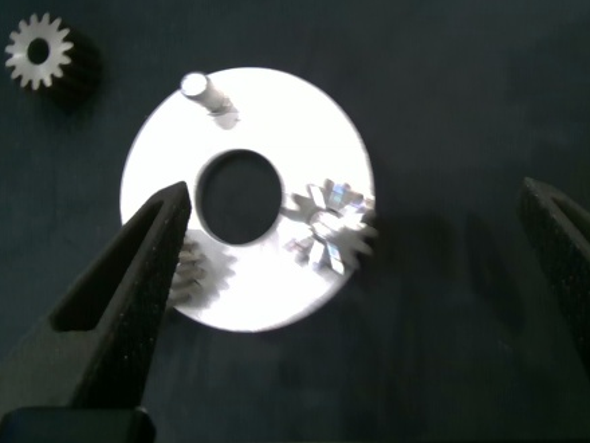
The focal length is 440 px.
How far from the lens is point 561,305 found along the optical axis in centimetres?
10.3

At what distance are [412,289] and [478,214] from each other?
49 millimetres

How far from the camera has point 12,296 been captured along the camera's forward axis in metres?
0.273

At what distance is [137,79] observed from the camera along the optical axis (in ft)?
0.838

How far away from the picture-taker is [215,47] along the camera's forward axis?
0.244 m

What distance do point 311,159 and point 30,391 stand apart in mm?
170

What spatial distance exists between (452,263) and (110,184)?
19.5 cm

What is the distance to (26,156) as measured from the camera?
274 mm

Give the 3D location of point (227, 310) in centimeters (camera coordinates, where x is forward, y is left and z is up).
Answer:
(23.0, 3.5, -4.6)

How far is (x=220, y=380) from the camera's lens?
0.782ft

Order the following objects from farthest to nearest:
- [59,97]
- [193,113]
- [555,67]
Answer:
[59,97], [193,113], [555,67]

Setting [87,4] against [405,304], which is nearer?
[405,304]

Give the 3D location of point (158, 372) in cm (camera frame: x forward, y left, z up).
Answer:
(24.7, 7.5, -8.4)

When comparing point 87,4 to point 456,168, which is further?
point 87,4

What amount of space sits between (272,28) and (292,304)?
148 millimetres

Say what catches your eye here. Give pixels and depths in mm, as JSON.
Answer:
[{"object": "bare pin", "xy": [196, 86], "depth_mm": 210}, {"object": "loose gear", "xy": [42, 53], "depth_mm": 256}, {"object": "disc", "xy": [301, 120], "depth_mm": 222}]

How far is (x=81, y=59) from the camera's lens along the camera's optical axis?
0.822ft

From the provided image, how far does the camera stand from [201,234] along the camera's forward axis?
234 mm
